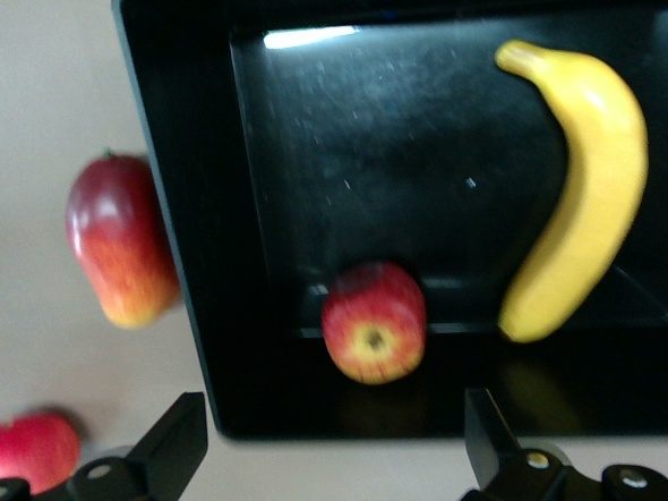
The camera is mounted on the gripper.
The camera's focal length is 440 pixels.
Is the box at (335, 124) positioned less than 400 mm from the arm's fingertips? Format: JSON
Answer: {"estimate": true}
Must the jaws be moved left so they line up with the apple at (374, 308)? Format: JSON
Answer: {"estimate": false}
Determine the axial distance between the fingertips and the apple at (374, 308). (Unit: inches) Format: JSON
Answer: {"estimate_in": 3.8}
